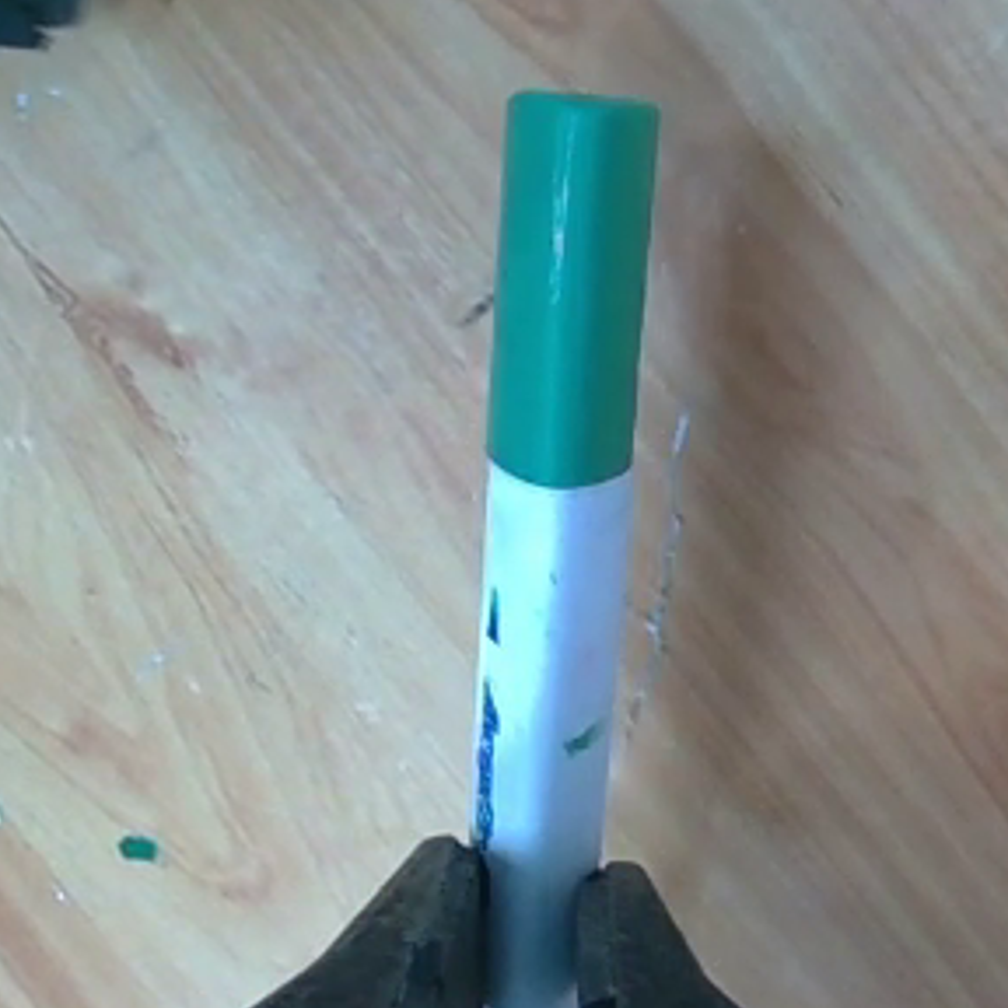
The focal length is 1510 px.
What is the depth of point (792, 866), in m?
0.163
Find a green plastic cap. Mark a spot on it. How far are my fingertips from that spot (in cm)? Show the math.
Where the fingertips would meet: at (530, 884), depth ≈ 14.9 cm
Green plastic cap: at (579, 141), depth ≈ 11.4 cm
Ahead = object depth − fingertip depth = 11.4 − 14.9 = -3.5 cm
Right of the fingertips ≈ 0.5 cm
Down from the fingertips ≈ -6.0 cm
Straight-line distance = √(ahead² + right² + down²) = √((-3.5)² + 0.5² + (-6.0)²) = 7.0 cm
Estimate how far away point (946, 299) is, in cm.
13.8
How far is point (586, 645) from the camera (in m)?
0.130
